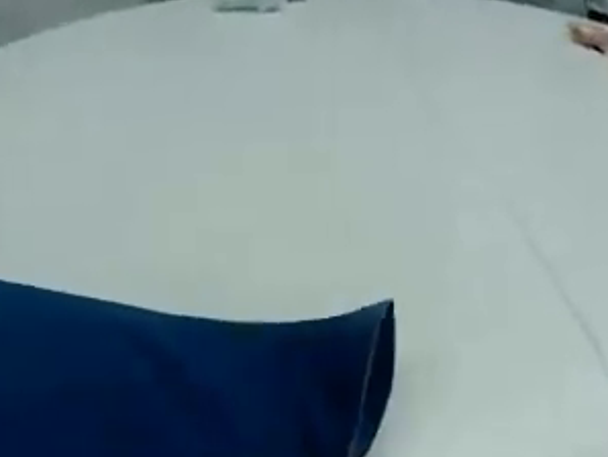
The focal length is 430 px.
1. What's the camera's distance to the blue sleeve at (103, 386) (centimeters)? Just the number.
13.9
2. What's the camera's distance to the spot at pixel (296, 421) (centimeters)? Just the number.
12.3
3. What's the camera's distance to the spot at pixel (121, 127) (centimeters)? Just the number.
34.2
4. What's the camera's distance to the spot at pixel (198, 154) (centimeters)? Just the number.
29.9
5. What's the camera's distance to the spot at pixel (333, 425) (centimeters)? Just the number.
11.9
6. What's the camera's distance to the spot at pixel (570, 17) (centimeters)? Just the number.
88.9
